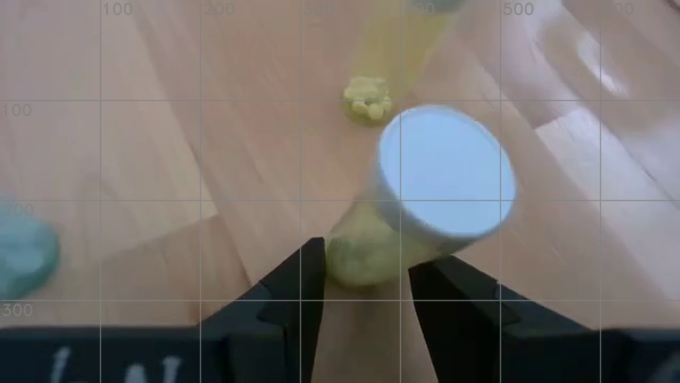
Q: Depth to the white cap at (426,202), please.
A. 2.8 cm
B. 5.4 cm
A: B
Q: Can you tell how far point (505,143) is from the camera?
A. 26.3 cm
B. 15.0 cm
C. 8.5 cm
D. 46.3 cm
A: B
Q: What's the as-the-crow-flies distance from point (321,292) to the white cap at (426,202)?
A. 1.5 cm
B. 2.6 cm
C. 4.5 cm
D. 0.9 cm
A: C
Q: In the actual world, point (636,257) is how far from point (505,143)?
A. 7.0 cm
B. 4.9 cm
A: A
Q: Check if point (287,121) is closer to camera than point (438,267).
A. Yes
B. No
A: B
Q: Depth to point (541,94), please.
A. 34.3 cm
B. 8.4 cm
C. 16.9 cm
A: C
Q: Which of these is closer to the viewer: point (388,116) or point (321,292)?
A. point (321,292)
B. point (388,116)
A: A
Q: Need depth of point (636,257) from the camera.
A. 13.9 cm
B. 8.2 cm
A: A
